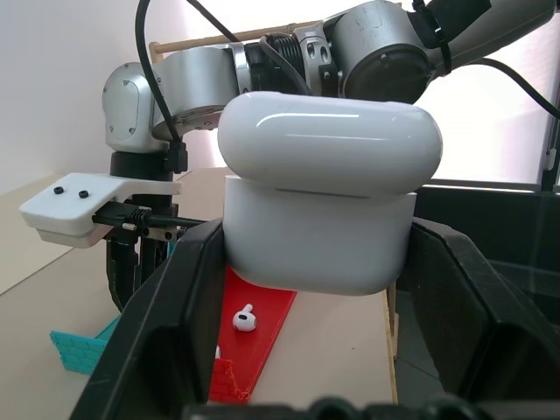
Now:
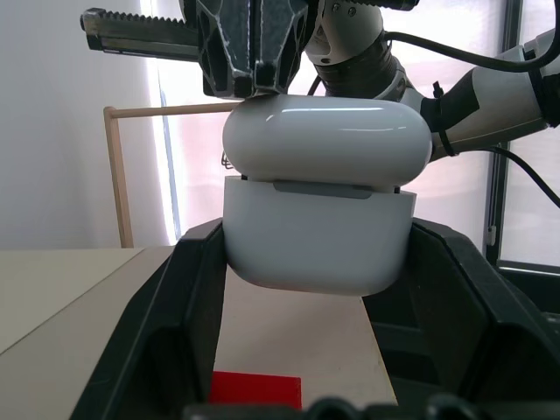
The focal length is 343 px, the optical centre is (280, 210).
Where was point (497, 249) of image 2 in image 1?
[555, 174]
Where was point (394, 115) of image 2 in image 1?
moved
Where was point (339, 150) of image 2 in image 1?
moved
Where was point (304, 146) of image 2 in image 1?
moved
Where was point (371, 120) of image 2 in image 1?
moved
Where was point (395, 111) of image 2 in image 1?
moved
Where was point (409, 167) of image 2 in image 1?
on the gripper
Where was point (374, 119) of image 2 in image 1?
moved
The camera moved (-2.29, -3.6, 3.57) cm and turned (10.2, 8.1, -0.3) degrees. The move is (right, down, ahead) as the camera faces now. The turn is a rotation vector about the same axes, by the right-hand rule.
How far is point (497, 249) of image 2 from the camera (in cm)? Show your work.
Same point in image 1: (555, 174)
Lens distortion: too large to triangulate
Estimated depth ≈ 111.5 cm
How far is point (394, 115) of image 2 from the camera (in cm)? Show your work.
Same point in image 1: it moved, so can't triangulate
Estimated depth ≈ 7.7 cm
